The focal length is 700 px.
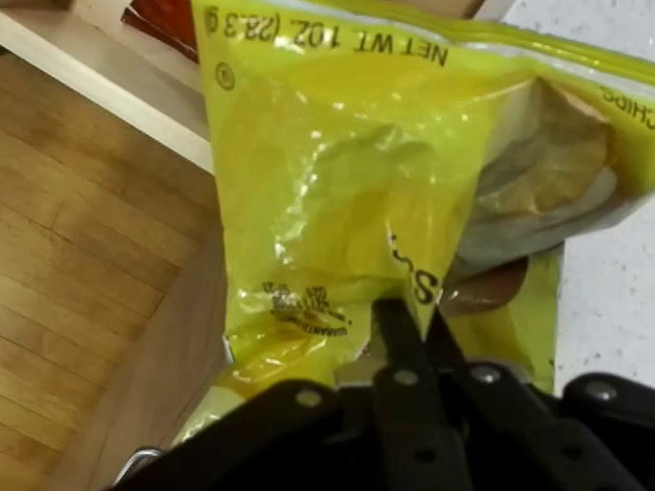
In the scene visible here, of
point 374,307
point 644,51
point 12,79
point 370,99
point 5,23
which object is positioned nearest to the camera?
point 370,99

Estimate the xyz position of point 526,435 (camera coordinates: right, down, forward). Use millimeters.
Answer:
(29, 28, 104)

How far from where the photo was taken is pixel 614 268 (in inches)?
11.29

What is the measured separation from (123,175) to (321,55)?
118.6 cm

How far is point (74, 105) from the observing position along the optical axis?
1.214 metres

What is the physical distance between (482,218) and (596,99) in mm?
35

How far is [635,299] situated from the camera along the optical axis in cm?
29.2

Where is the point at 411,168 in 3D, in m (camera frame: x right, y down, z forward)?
(0.017, -0.016, 0.148)

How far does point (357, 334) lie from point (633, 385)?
2.41 inches

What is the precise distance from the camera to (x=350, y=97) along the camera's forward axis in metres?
0.144

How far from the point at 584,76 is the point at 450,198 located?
0.034 m

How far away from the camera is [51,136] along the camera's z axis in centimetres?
123.1

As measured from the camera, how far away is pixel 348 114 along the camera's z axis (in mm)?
143

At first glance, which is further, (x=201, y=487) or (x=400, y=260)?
(x=400, y=260)

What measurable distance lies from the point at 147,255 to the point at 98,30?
97.6 cm

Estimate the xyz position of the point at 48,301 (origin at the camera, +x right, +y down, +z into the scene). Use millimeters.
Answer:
(-548, 110, 1342)

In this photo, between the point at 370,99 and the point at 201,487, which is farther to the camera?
the point at 370,99

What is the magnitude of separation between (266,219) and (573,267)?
0.169 m

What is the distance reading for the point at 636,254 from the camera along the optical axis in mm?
285

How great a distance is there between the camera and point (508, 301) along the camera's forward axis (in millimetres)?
176

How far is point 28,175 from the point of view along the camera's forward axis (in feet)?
4.112

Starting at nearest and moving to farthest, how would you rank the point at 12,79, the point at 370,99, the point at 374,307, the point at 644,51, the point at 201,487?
the point at 201,487 < the point at 370,99 < the point at 374,307 < the point at 644,51 < the point at 12,79

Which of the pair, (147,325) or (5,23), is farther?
(147,325)
